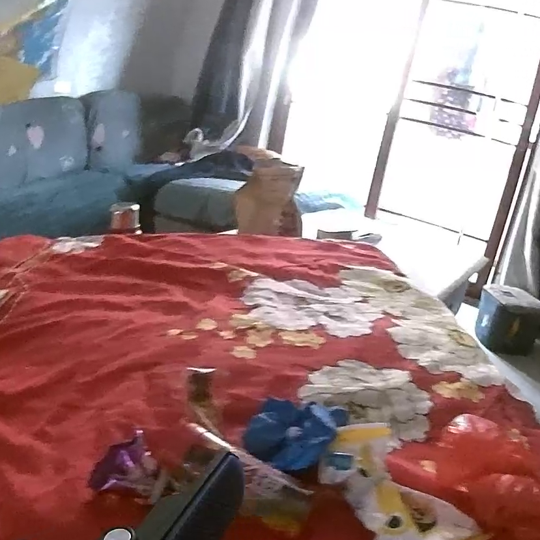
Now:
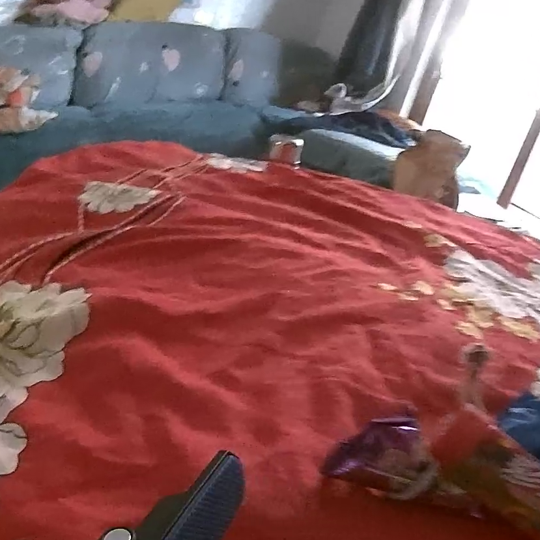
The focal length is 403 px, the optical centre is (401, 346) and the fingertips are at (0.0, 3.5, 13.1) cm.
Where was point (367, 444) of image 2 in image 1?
[117, 465]
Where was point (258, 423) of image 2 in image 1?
[56, 462]
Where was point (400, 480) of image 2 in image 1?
[145, 488]
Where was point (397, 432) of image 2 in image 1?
[129, 450]
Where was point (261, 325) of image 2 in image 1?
[69, 388]
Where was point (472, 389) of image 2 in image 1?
[205, 406]
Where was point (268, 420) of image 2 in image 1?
[62, 459]
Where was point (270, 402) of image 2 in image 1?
[66, 446]
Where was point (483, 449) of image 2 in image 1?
[193, 454]
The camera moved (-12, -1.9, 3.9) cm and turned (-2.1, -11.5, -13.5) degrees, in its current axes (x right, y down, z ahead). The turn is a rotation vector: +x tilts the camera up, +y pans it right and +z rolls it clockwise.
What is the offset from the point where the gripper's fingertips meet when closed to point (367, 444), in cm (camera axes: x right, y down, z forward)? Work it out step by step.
In image 1: (117, 465)
Lens distortion: too large to triangulate
Depth ≈ 17.2 cm
Right of the camera = (x - centre x) * depth / focal length = (367 - 401) * 17.2 / 403 = -1.5 cm
Down from the camera = (y - centre y) * depth / focal length = (444 - 346) * 17.2 / 403 = 4.2 cm
Offset = (right, down, depth) - fingertips = (-1.5, 4.2, 17.2) - (0.0, 3.5, 13.1) = (-1.5, 0.7, 4.1) cm
Would closing now pinch that exact spot? no
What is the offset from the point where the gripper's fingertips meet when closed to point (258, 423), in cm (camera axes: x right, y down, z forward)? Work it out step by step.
In image 1: (56, 462)
Lens distortion: too large to triangulate
Depth ≈ 18.3 cm
Right of the camera ≈ -6.9 cm
Down from the camera ≈ 3.7 cm
Offset = (right, down, depth) - fingertips = (-6.9, 3.7, 18.3) - (0.0, 3.5, 13.1) = (-6.9, 0.2, 5.2) cm
Would closing now pinch that exact spot? no
